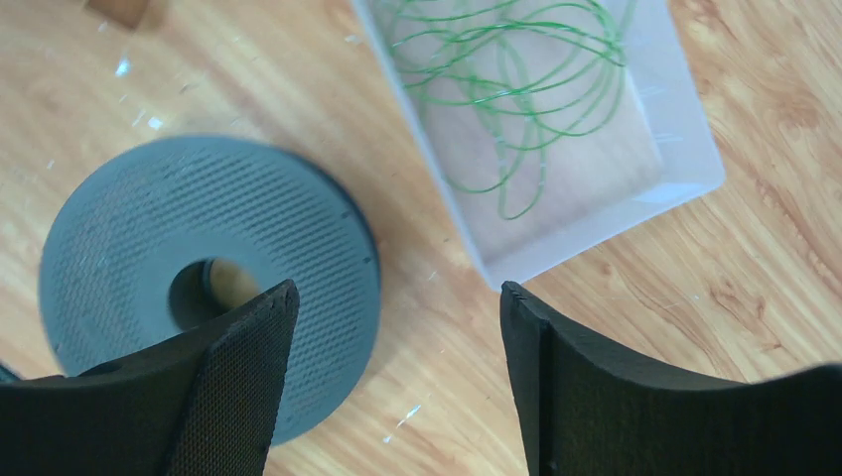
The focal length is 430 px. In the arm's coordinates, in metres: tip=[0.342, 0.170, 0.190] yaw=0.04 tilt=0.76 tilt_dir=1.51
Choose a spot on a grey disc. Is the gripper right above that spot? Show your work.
Grey disc: pixel (194, 200)
Spot straight below the gripper: (389, 235)
Gap right in the picture ≈ -0.115 m
Gap up in the picture ≈ 0.029 m
Picture right, in the arm's axes = (cos(yaw), sin(yaw)) = (cos(0.04), sin(0.04)) = (0.999, 0.040)
Picture up, in the arm's axes = (-sin(yaw), cos(yaw)) = (-0.040, 0.999)
Move = gap right · picture right + gap up · picture up = -0.115 · (0.999, 0.040) + 0.029 · (-0.040, 0.999) = (-0.116, 0.024) m
Target = tip + move = (0.342, 0.170) + (-0.116, 0.024) = (0.226, 0.194) m
Length of the move = √((-0.116)² + 0.024²) = 0.118 m
Lined up (within 0.02 m)? 0.118 ≥ 0.02, so no
